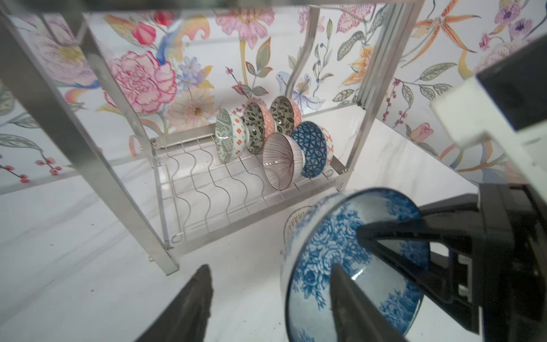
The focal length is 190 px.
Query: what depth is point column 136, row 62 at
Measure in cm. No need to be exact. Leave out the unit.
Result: 43
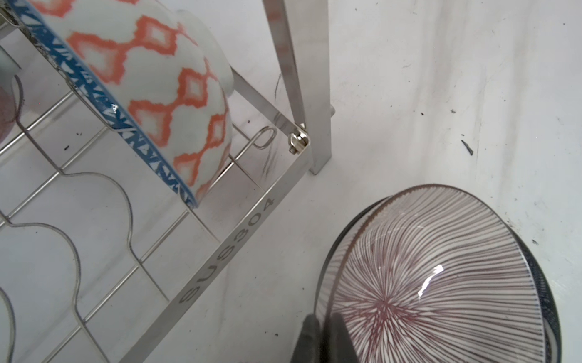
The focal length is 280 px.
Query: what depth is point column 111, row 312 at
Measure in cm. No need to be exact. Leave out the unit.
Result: 21
